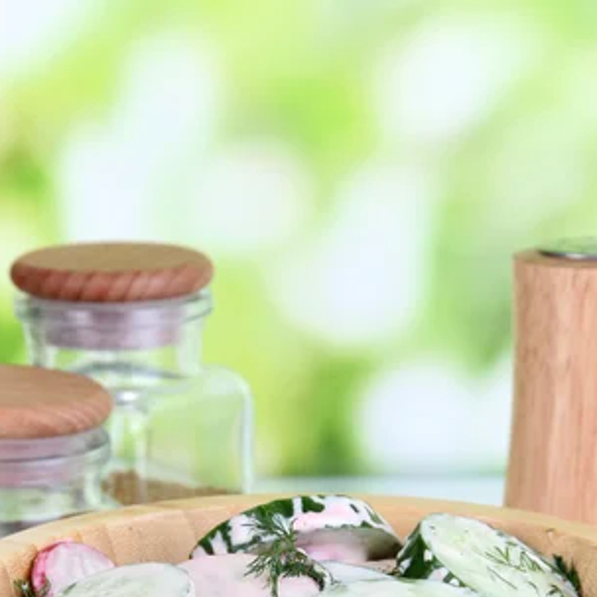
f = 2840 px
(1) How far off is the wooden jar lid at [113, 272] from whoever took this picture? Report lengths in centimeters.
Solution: 86.3 centimeters
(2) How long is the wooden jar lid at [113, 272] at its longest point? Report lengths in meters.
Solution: 0.061 meters
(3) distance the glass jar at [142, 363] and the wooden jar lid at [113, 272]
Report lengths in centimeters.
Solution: 5.3 centimeters
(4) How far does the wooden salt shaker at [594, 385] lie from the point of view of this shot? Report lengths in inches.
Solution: 34.0 inches
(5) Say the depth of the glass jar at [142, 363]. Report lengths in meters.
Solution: 0.910 meters
